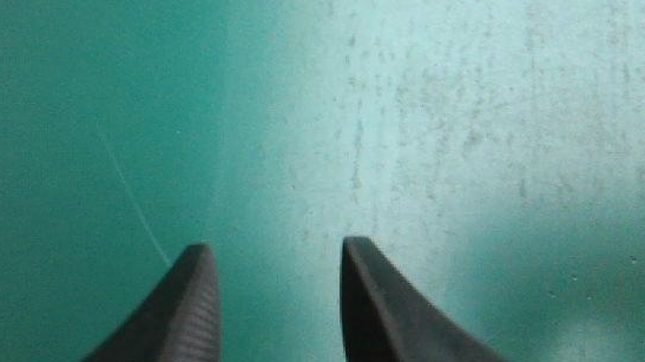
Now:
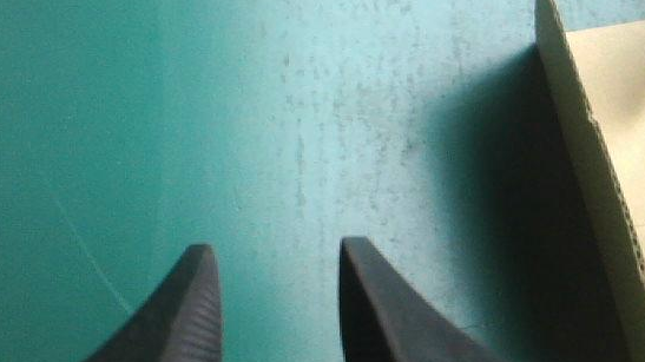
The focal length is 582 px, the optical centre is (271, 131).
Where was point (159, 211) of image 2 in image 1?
[215, 183]
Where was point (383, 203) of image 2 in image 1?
[441, 194]
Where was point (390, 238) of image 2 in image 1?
[445, 230]
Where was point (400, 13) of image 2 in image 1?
[474, 0]
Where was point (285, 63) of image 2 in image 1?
[351, 43]
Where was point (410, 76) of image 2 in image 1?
[479, 65]
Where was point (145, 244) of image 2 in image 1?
[200, 214]
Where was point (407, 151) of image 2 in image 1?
[469, 143]
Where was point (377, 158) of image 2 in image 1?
[438, 148]
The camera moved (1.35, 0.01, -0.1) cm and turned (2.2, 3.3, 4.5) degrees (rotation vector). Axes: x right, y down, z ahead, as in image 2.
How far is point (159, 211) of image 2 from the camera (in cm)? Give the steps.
Match in image 1: (215, 183)
Lens distortion: small
Corrected for the turn = (215, 183) rotated by (-2.2, -3.3, -4.5) degrees = (186, 212)
Parallax in x = 186 - 159 = 27 px
Pixels from centre = 186 - 271 = -85 px
Depth = (focal length * move right - pixels from centre * move ahead) / parallax = (582 * 1.35 - (-85) * (-0.1)) / 27 = (785.7 - 8.5) / 27 = 777.2 / 27 = 28.8 cm
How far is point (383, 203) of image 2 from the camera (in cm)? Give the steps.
Match in image 1: (441, 194)
Lens distortion: small
Corrected for the turn = (441, 194) rotated by (-2.2, -3.3, -4.5) degrees = (411, 203)
Parallax in x = 411 - 383 = 28 px
Pixels from centre = 411 - 271 = 140 px
Depth = (focal length * move right - pixels from centre * move ahead) / parallax = (582 * 1.35 - 140 * (-0.1)) / 28 = (785.7 - (-14)) / 28 = 799.7 / 28 = 28.6 cm
